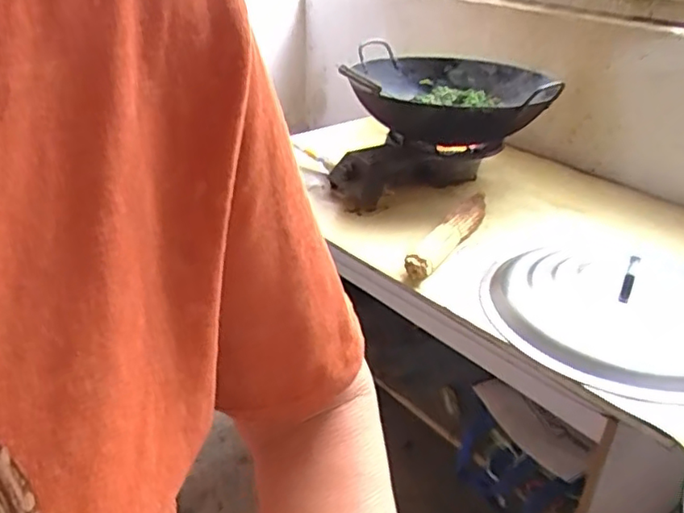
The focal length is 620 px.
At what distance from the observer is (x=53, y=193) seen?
20.1 centimetres

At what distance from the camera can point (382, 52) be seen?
1.49 m

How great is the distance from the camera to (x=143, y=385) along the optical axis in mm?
246

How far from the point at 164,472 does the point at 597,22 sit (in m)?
1.52

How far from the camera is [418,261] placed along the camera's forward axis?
1.00 metres

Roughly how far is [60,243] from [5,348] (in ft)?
0.12

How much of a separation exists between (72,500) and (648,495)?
0.98m

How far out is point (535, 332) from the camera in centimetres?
86.7

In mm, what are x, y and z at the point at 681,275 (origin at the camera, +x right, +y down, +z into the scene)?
(558, 31, 1014)

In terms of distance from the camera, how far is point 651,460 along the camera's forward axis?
87.6 cm

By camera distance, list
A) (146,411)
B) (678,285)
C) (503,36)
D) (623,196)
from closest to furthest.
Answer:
(146,411) → (678,285) → (623,196) → (503,36)

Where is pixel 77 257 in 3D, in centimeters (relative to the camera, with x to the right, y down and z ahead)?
(-9.0, 0.0, 20.9)

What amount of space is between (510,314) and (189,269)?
0.75 metres

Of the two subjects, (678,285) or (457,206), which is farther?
(457,206)

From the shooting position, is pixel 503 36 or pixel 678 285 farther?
pixel 503 36

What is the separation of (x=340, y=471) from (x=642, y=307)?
0.84 metres

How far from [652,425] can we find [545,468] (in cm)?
31.8

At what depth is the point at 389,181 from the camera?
1.30 m

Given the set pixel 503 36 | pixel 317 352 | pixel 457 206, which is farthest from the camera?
pixel 503 36

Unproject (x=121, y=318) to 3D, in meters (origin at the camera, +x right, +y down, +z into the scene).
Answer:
(-0.081, 0.023, 0.225)

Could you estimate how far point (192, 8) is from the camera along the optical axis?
0.23m

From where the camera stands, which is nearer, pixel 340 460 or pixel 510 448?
pixel 340 460

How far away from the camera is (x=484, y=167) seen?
1.42m
